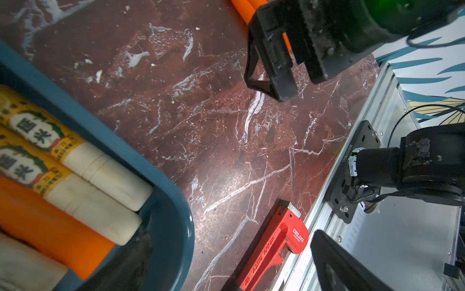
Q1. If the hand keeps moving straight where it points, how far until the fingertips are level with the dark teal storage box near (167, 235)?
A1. Roughly 1.0 inches.

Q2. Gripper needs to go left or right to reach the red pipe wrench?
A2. Right.

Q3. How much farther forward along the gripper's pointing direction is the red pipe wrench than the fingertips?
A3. Roughly 3.2 inches.

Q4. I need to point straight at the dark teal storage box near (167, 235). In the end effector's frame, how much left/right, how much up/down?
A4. Left: 2.1 inches, then down: 1.4 inches.

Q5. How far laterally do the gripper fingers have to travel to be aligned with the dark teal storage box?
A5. Left: 2.1 inches.

